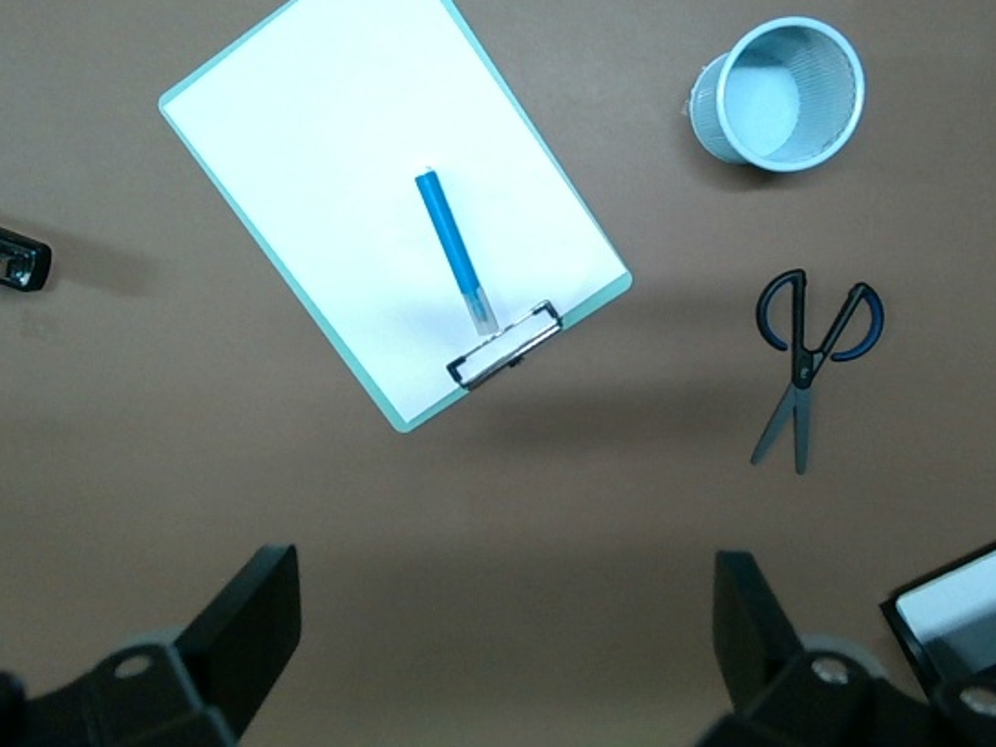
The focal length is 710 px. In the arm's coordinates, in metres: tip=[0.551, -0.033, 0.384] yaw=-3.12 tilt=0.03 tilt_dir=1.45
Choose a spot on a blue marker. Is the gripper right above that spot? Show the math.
Blue marker: pixel (428, 181)
Going straight down, the gripper lands at: (543, 315)
Gap right in the picture ≈ -0.081 m
Gap up in the picture ≈ 0.102 m
Picture right, in the arm's axes = (cos(yaw), sin(yaw)) = (cos(-3.12), sin(-3.12)) = (-1.000, -0.022)
Picture up, in the arm's axes = (-sin(yaw), cos(yaw)) = (0.022, -1.000)
Move = gap right * picture right + gap up * picture up = -0.081 * (-1.000, -0.022) + 0.102 * (0.022, -1.000) = (0.083, -0.100) m
Goal = tip + move = (0.551, -0.033) + (0.083, -0.100) = (0.634, -0.133) m
Distance to move = sqrt(0.083^2 + (-0.100)^2) = 0.130 m
Lined up (within 0.02 m)? 0.130 >= 0.02, so no
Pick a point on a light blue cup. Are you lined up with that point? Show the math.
Light blue cup: pixel (777, 103)
Going straight down, the gripper lands at: (543, 315)
Gap right in the picture ≈ 0.173 m
Gap up in the picture ≈ 0.154 m
Picture right, in the arm's axes = (cos(yaw), sin(yaw)) = (cos(-3.12), sin(-3.12)) = (-1.000, -0.022)
Picture up, in the arm's axes = (-sin(yaw), cos(yaw)) = (0.022, -1.000)
Move = gap right * picture right + gap up * picture up = 0.173 * (-1.000, -0.022) + 0.154 * (0.022, -1.000) = (-0.170, -0.158) m
Goal = tip + move = (0.551, -0.033) + (-0.170, -0.158) = (0.381, -0.191) m
Distance to move = sqrt((-0.170)^2 + (-0.158)^2) = 0.232 m
Lined up (within 0.02 m)? 0.232 >= 0.02, so no
